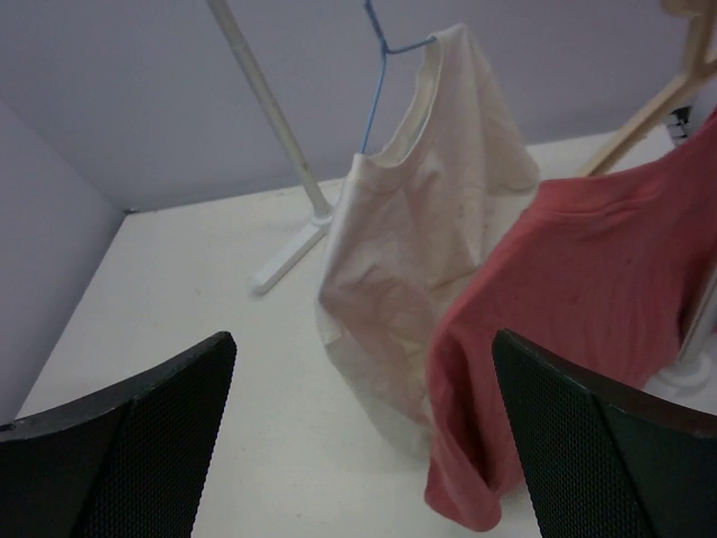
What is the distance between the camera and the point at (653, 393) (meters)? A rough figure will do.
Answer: about 0.45 meters
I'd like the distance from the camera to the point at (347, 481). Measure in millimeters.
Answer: about 526 millimeters
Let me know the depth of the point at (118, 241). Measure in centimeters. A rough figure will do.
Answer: about 99 centimeters
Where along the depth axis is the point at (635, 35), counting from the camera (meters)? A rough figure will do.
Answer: about 0.62 meters
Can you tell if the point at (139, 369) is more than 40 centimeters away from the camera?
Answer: yes
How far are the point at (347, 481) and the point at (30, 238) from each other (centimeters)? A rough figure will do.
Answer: about 80 centimeters
